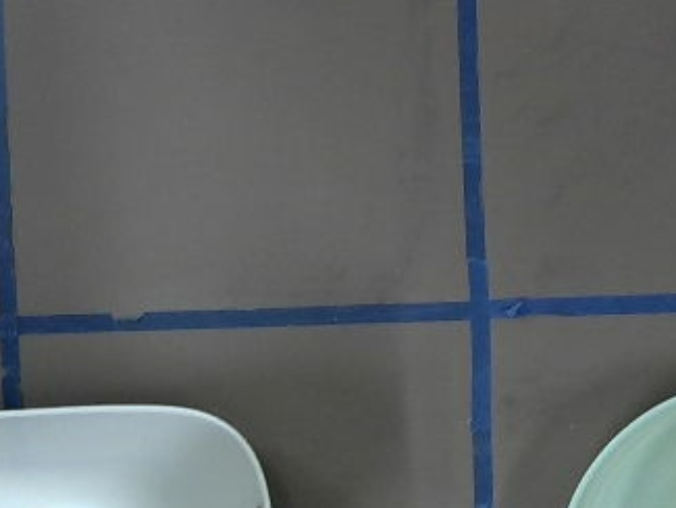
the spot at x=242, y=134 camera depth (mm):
498
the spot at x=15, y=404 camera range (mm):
514
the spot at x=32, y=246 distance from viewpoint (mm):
510
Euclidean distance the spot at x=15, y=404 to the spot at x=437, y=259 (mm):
233
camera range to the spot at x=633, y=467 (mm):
478
